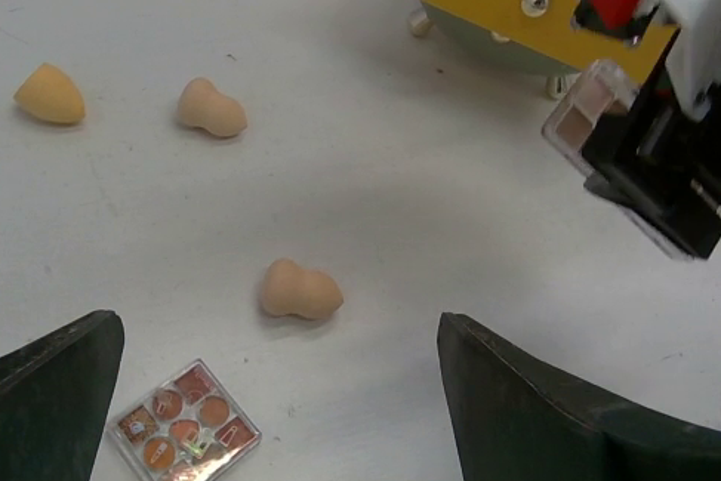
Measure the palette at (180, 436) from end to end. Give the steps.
Physical span ≈ 7.1 cm
Edges: (135, 471), (231, 398)
Span in the image = √((231 − 135)² + (471 − 398)²) = 121 px
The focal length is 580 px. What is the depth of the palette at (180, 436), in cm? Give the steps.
Distance from the camera = focal length × physical span ÷ span in the image = 580 × 7.1 ÷ 121 = 34.0 cm
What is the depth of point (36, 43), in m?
0.501
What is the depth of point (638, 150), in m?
0.227
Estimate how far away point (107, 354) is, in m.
0.140
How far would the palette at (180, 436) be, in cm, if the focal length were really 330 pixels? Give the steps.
Distance from the camera = focal length × physical span ÷ span in the image = 330 × 7.1 ÷ 121 = 19.4 cm
